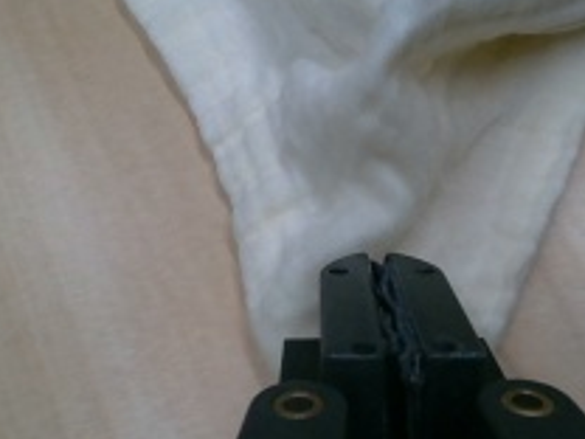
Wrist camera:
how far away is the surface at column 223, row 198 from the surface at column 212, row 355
~3.0 centimeters.

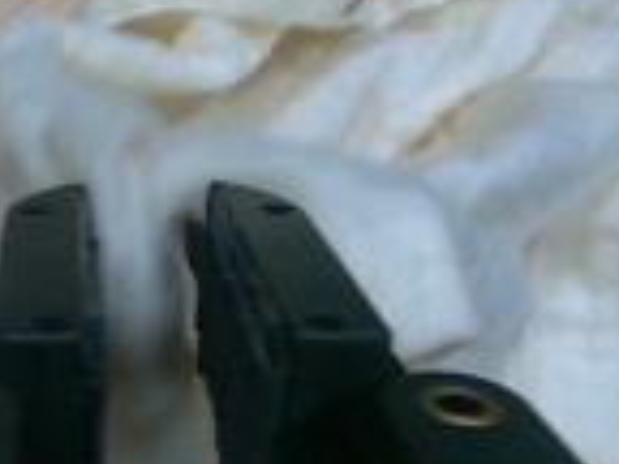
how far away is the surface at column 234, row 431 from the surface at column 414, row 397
~2.1 centimeters.

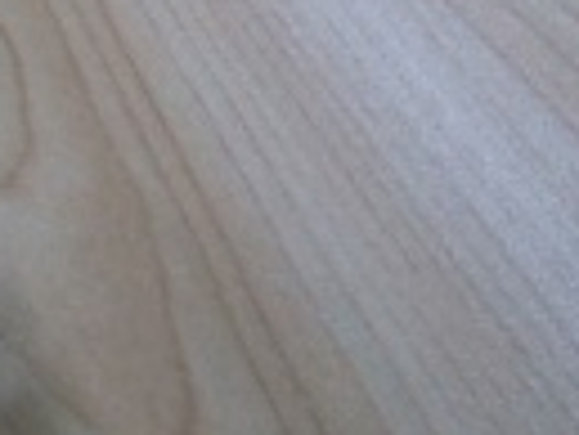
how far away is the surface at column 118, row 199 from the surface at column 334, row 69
~2.9 centimeters.

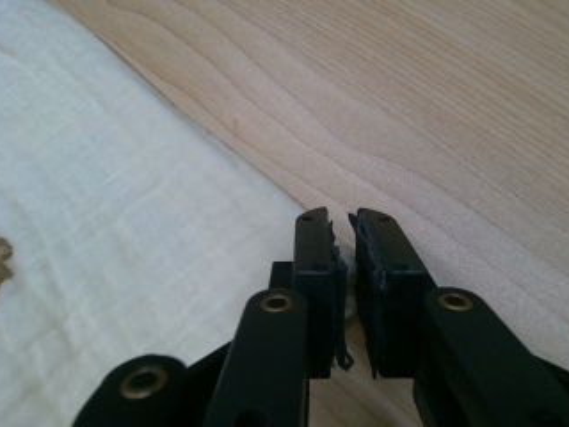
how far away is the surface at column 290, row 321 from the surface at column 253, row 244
~5.9 centimeters.

